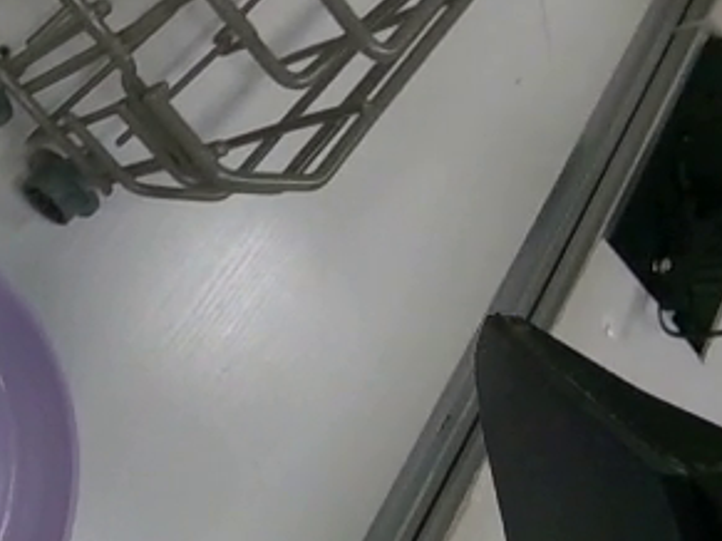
Which one is less deep in the scene, the spot at pixel (420, 179) or the spot at pixel (160, 380)?
A) the spot at pixel (420, 179)
B) the spot at pixel (160, 380)
Answer: B) the spot at pixel (160, 380)
In the actual world, the spot at pixel (646, 343) is how far from the spot at pixel (264, 187)?
A) 61.6cm
B) 41.0cm
C) 92.6cm
D) 27.3cm
Answer: B) 41.0cm
what depth is the spot at pixel (264, 187) at
A) 56.4cm
B) 31.1cm
Answer: B) 31.1cm
If I'm looking through this camera, how far away is the spot at pixel (626, 524)?
A) 6.0cm
B) 3.7cm
C) 9.6cm
Answer: C) 9.6cm
Hey, which is nearer the camera, the spot at pixel (678, 60) or the spot at pixel (361, 130)?
A) the spot at pixel (678, 60)
B) the spot at pixel (361, 130)
Answer: B) the spot at pixel (361, 130)
